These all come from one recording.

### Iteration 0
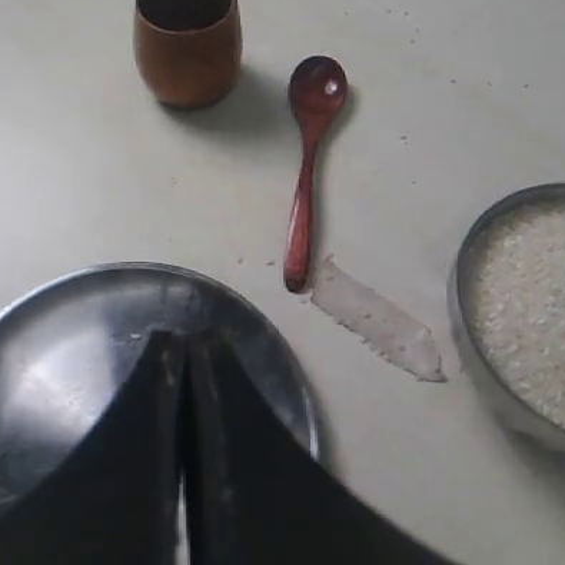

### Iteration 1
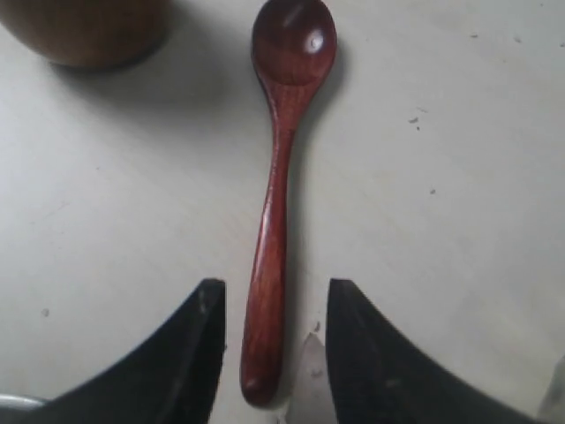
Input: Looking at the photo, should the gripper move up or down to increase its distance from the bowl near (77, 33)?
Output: Down.
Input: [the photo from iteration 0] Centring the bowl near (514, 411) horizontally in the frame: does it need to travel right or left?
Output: Left.
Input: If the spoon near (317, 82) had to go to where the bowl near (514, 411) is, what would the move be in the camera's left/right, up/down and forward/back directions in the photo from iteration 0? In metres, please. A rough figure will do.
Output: 0.06m right, 0.18m down and 0.17m back.
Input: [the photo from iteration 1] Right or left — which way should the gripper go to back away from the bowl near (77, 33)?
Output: Right.
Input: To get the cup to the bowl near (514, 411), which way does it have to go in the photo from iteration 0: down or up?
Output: Down.
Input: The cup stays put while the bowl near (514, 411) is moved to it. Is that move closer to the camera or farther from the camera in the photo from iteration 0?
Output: Farther.
